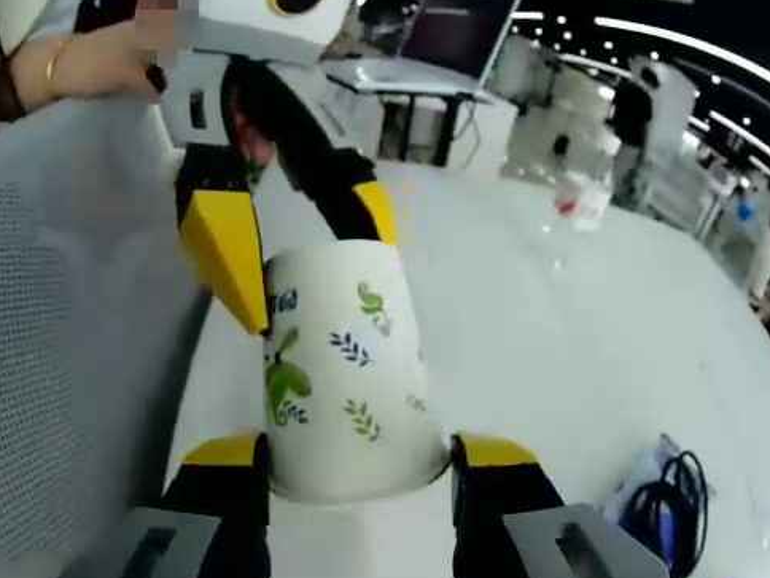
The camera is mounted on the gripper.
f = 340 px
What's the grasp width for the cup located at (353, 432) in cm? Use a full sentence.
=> The cup located at (353, 432) measures 5.1 cm across.
